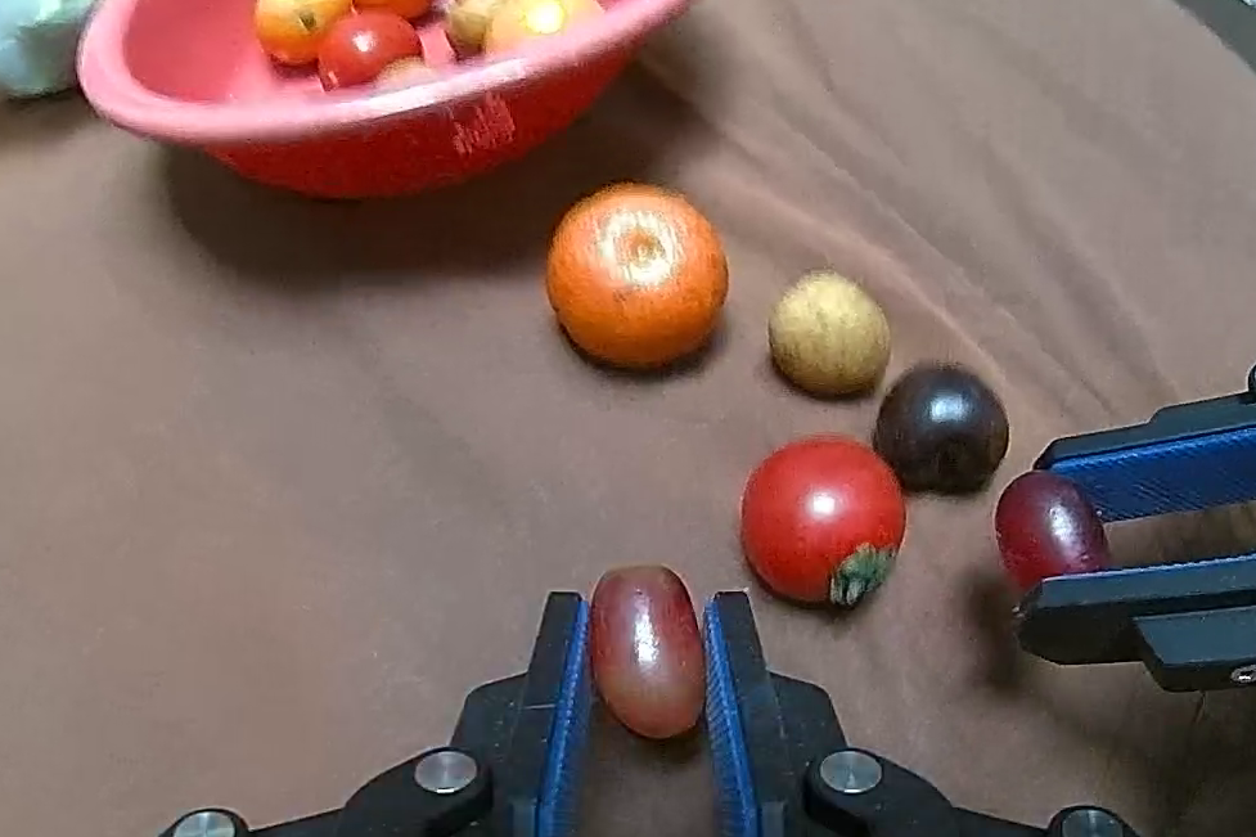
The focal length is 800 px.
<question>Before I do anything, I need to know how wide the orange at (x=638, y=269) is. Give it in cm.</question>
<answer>4.3 centimetres</answer>
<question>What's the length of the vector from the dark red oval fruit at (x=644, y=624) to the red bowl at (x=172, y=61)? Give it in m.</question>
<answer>0.246 metres</answer>
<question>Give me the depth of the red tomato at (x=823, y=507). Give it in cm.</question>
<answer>15.3 centimetres</answer>
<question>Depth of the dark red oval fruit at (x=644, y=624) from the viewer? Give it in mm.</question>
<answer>133 millimetres</answer>
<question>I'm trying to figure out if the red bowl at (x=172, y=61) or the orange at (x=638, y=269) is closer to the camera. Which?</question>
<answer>The orange</answer>
